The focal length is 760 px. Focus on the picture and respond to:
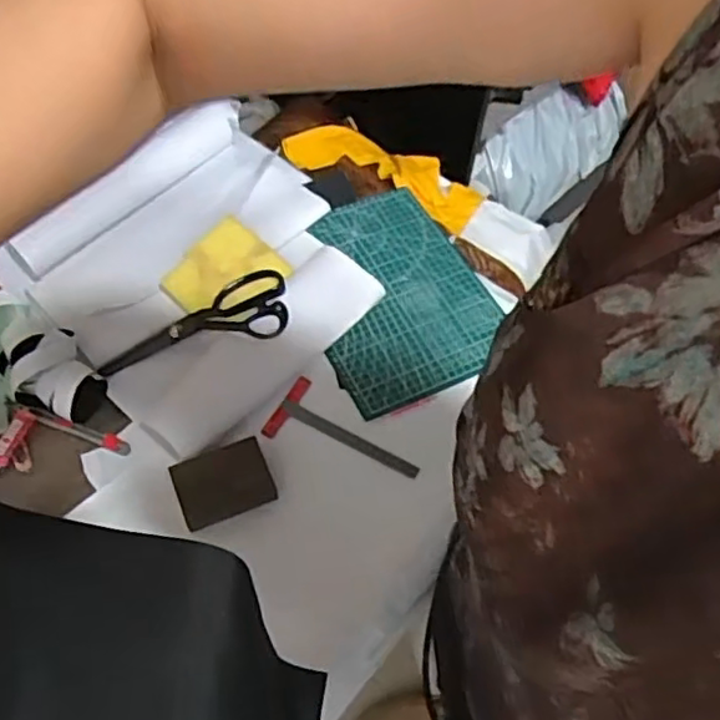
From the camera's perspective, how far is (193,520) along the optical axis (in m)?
0.750

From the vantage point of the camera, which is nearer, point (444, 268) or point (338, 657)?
point (338, 657)

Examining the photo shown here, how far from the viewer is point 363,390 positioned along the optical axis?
848mm

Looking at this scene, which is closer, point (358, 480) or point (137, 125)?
point (137, 125)

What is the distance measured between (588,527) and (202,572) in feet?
0.687

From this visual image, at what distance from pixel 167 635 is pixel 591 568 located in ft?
0.715

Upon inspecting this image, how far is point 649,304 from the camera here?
0.205 metres

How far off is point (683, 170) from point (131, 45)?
0.191 m

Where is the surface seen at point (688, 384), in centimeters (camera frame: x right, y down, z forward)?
(8.7, 0.7, 20.6)

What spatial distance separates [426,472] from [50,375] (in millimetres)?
414

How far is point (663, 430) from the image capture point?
21.2 centimetres

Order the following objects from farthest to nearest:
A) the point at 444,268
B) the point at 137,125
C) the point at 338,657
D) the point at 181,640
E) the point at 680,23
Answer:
the point at 444,268 → the point at 338,657 → the point at 181,640 → the point at 137,125 → the point at 680,23

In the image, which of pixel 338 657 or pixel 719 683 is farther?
pixel 338 657

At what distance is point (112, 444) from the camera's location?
31.33 inches

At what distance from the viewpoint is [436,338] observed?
0.891 meters

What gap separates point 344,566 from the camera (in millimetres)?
736

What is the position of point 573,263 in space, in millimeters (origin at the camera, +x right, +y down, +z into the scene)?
(67, -30, 248)

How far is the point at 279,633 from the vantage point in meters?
0.684

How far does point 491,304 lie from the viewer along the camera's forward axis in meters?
0.920

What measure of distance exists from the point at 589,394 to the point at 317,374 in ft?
2.094

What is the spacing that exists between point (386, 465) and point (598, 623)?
569mm

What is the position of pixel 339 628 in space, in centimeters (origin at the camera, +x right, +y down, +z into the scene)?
(-1.9, 25.3, 69.3)

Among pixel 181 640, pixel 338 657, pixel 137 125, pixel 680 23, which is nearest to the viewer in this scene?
pixel 680 23
